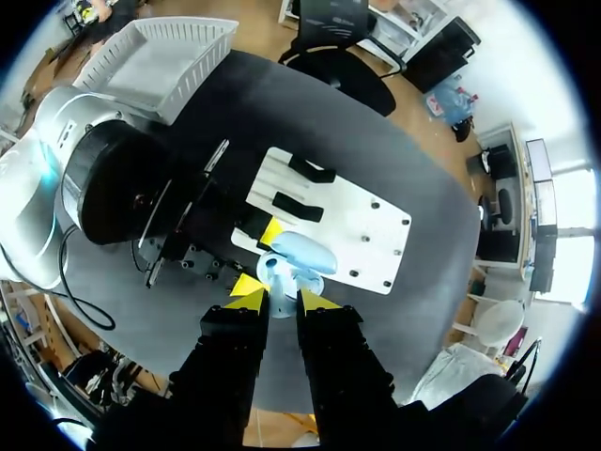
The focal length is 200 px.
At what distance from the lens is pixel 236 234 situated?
278mm

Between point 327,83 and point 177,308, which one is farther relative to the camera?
point 327,83

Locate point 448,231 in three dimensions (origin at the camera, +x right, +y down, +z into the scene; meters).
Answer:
(0.397, 0.031, 0.380)

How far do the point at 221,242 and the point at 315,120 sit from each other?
257mm

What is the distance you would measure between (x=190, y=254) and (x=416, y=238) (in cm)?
40.2

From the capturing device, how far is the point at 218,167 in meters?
0.283

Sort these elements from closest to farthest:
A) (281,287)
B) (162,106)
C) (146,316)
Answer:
(281,287), (162,106), (146,316)

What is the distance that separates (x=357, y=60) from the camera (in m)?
0.781

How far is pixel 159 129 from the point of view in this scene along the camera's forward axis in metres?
0.263

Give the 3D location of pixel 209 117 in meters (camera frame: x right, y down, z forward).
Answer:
(-0.133, -0.170, 0.283)

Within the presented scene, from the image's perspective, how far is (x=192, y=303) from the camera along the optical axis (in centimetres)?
26.2

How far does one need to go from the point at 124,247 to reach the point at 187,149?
7.60 inches

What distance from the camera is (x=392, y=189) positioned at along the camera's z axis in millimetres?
344

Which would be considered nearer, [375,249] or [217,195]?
[217,195]

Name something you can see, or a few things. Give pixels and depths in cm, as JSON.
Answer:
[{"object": "case", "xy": [303, 254], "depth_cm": 12.8}]

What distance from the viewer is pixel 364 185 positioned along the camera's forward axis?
1.085 ft

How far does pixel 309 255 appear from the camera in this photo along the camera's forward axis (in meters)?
0.128

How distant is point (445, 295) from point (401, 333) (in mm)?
174
